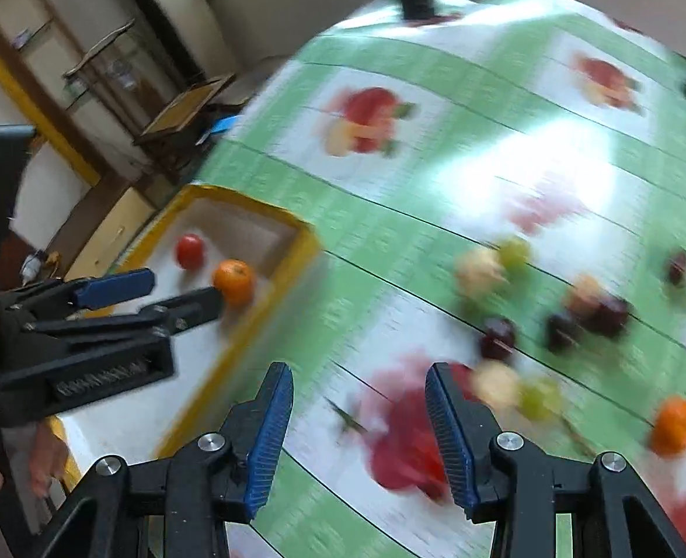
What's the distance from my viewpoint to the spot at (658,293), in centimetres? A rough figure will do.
18 centimetres.
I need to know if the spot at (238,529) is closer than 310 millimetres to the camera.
Yes.
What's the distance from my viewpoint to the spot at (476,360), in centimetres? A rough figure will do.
21 centimetres.
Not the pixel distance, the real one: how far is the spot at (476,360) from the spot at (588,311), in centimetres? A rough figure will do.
8 centimetres.
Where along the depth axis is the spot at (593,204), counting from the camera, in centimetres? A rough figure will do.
23 centimetres.
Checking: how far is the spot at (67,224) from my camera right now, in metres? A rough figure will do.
1.61 metres.
